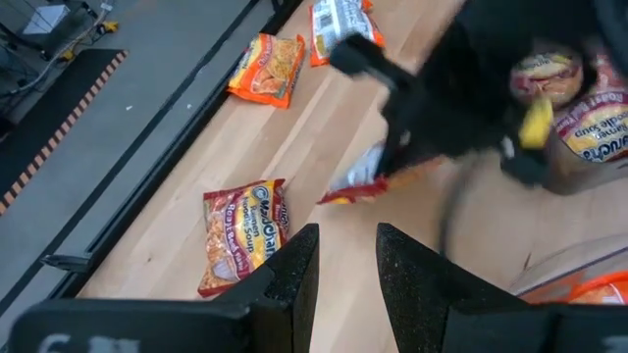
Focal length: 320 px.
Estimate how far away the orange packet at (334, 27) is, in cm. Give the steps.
True size ≈ 10.2 cm
Edge pixels: (311, 35), (369, 17)
Size in the image = √((369 - 311)² + (35 - 17)²) = 61 px
Depth = focal length · true size / size in the image = 320 · 10.2 / 61 = 53.5 cm
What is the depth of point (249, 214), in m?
0.373
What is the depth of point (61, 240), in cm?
157.1
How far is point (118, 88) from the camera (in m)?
2.080
